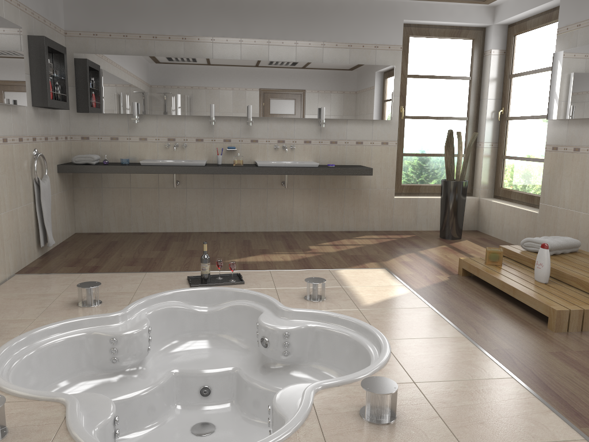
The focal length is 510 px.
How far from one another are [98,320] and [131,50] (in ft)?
11.1

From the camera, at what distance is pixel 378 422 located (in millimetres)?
2021

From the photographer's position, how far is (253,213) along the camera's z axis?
5868 mm

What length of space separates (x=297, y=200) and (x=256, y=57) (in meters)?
1.65

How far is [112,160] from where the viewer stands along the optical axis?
5.56m

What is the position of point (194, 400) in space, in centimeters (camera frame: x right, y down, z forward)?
(-65, 116, 330)

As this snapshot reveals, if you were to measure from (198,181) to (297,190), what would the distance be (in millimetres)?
1134

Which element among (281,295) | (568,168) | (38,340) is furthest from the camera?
(568,168)

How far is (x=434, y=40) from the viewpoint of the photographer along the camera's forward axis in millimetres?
5997

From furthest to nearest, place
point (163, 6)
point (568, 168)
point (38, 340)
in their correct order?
point (163, 6) → point (568, 168) → point (38, 340)

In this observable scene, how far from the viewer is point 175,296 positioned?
141 inches

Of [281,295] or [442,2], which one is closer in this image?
[281,295]

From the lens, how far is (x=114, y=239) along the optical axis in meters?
5.33

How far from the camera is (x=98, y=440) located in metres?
1.97

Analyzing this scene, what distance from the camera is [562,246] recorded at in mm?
4033

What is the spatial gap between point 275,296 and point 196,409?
0.90m

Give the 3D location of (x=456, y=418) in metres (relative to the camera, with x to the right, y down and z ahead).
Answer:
(0.66, 0.80, 2.07)

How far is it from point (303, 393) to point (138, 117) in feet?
13.3

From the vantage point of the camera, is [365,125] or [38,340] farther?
[365,125]

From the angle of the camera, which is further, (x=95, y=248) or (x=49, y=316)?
(x=95, y=248)

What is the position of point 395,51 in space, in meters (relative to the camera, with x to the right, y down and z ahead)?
(1.14, -1.92, 5.77)

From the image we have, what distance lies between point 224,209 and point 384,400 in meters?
4.05

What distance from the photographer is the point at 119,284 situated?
3.78 m
